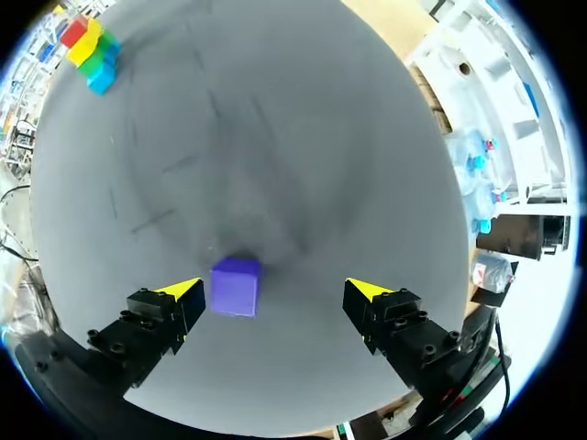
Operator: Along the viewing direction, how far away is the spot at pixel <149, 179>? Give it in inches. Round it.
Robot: 5 inches
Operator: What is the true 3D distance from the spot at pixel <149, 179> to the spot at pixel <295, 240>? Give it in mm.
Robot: 133 millimetres
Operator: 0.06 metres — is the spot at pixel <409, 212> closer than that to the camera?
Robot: No
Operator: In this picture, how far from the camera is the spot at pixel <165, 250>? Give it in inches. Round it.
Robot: 5 inches
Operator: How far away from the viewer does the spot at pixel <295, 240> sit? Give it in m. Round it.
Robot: 0.14 metres
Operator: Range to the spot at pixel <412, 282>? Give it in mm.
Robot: 143 millimetres
